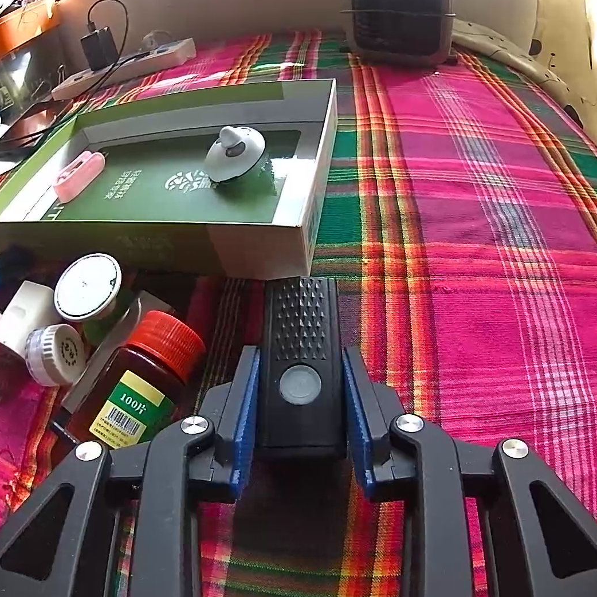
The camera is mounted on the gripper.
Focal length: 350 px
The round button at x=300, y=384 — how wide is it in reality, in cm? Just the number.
1.4
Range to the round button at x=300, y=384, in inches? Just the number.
4.3
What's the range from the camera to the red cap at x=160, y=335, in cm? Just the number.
11.6
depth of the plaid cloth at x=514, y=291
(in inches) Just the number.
5.5
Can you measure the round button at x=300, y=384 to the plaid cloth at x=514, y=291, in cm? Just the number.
10.6
